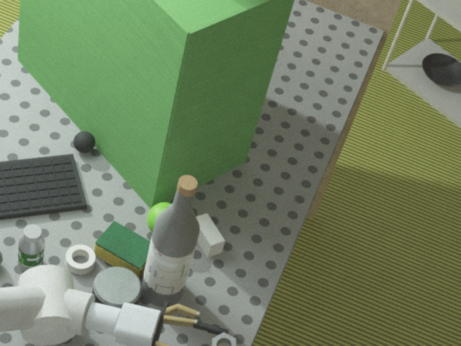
Given the spot at pixel 315,232 and the ball at 84,142, return the one closer to the camera.
The ball at 84,142 is closest.
Find the distance between the spot at pixel 428,338 and the camera.
About 2.77 metres from the camera.
How much distance separates the camera from the sponge at 123,248?
About 1.83 metres.
Tell me the distance from the camera to the can at 117,287.
The camera is 1.78 metres from the can at 117,287.
